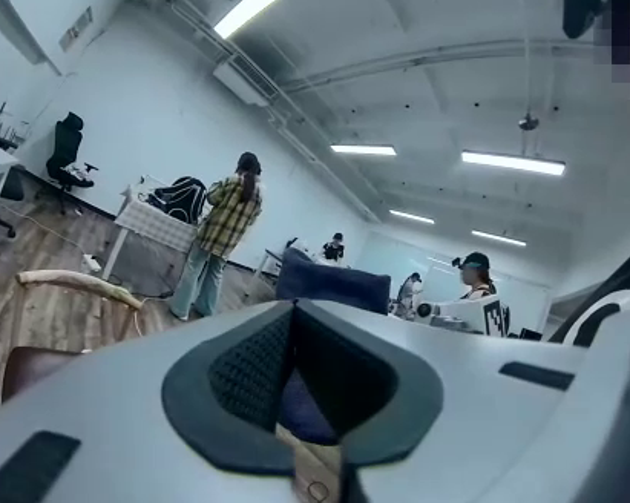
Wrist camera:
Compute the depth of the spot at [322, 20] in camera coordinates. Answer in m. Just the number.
1.798
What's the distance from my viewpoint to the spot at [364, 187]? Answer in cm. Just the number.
577.8
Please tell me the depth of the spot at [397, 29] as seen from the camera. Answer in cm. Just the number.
165.6
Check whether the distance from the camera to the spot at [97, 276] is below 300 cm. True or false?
true
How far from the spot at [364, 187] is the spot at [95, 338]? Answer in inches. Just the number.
228.8
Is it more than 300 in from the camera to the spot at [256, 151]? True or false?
false
